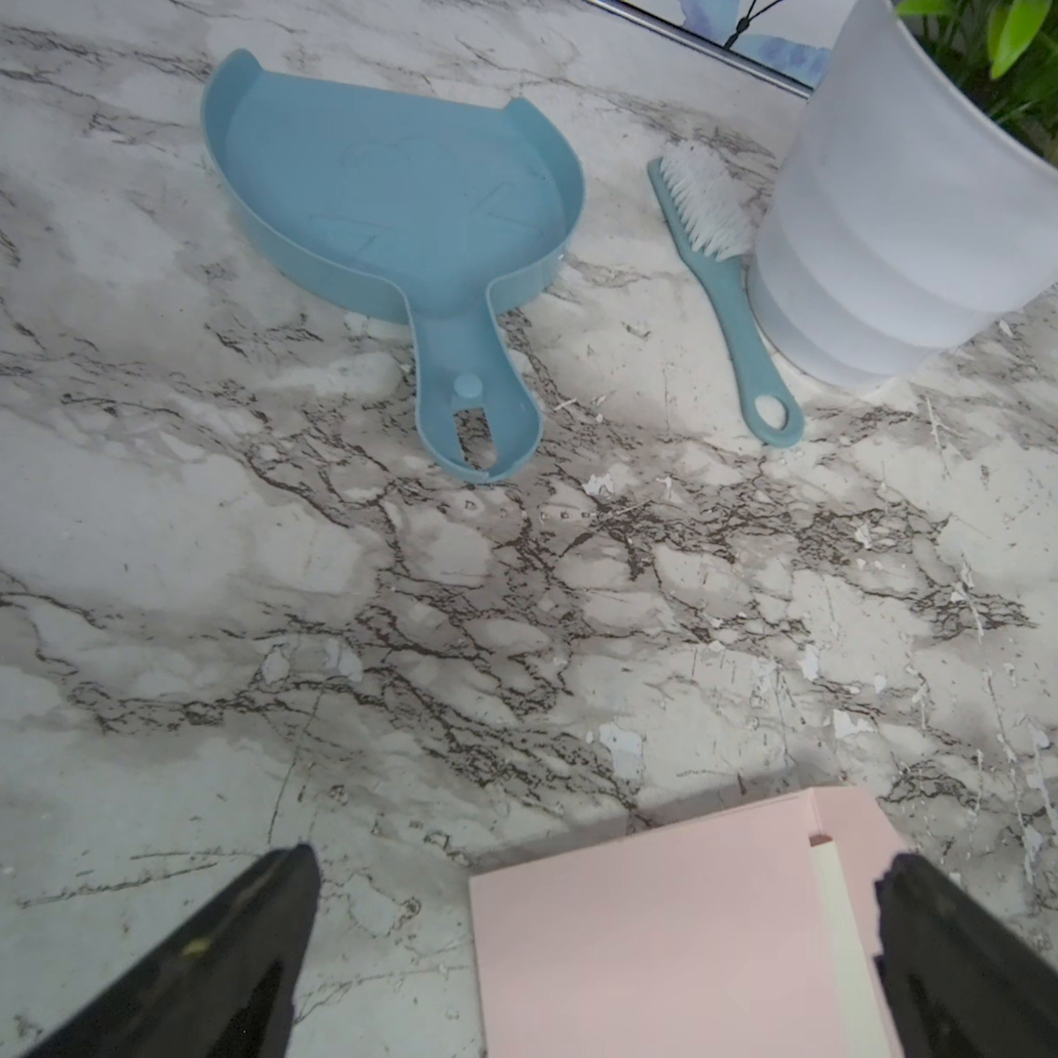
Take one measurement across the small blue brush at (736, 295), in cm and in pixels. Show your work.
Actual span ≈ 15.9 cm
Edges: (677, 145), (795, 443)
Span in pixels = √((795 - 677)² + (443 - 145)²) = 321 px
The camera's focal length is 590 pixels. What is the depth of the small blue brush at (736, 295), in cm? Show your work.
Distance = focal length · actual span / span in pixels = 590 · 15.9 / 321 = 29.2 cm
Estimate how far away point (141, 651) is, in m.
0.16
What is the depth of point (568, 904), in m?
0.17
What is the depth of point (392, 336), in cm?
22.2
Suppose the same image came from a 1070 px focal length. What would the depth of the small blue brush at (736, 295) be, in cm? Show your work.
Distance = focal length · actual span / span in pixels = 1070 · 15.9 / 321 = 53.0 cm
